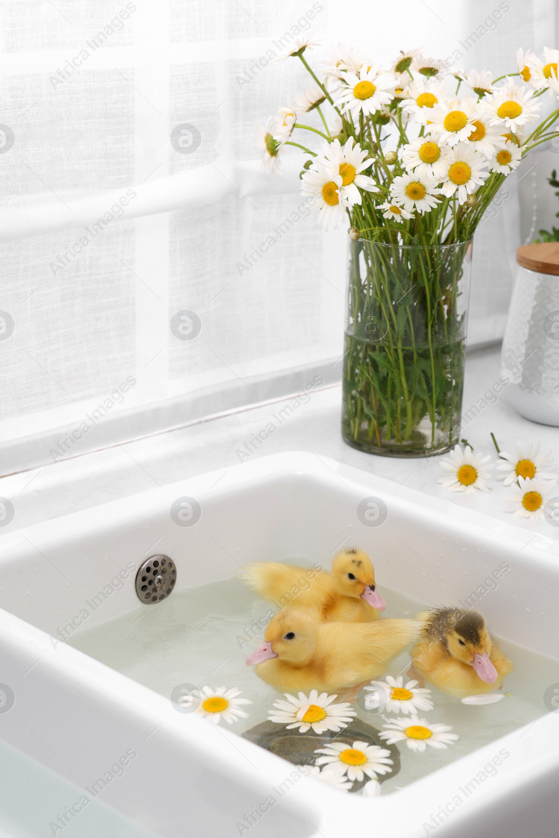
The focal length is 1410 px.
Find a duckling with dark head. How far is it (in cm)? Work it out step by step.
Pixel: (459, 653)
Endpoints: (416, 617), (500, 687)
Span in the image = sqrt((500 - 416)^2 + (687 - 617)^2) = 109 px
Physical span: about 8.2 cm
Depth = focal length * physical span / span in the image = 1410 * 8.2 / 109 = 106.1 cm
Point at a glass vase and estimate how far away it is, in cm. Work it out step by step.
Pixel: (406, 348)
Endpoints: (397, 455), (412, 246)
Span in the image = sqrt((412 - 397)^2 + (455 - 246)^2) = 210 px
Physical span: about 18.6 cm
Depth = focal length * physical span / span in the image = 1410 * 18.6 / 210 = 124.9 cm
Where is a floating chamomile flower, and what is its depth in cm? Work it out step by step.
Pixel: (312, 712)
Endpoints: (270, 711), (356, 714)
Span in the image = sqrt((356 - 270)^2 + (714 - 711)^2) = 86 px
Physical span: about 6.3 cm
Depth = focal length * physical span / span in the image = 1410 * 6.3 / 86 = 103.3 cm
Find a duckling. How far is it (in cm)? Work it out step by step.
Pixel: (327, 650)
Endpoints: (246, 660), (416, 639)
Span in the image = sqrt((416 - 246)^2 + (660 - 639)^2) = 171 px
Physical span: about 12.8 cm
Depth = focal length * physical span / span in the image = 1410 * 12.8 / 171 = 105.5 cm
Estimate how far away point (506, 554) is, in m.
1.121
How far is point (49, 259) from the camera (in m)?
1.228
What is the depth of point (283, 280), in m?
1.418
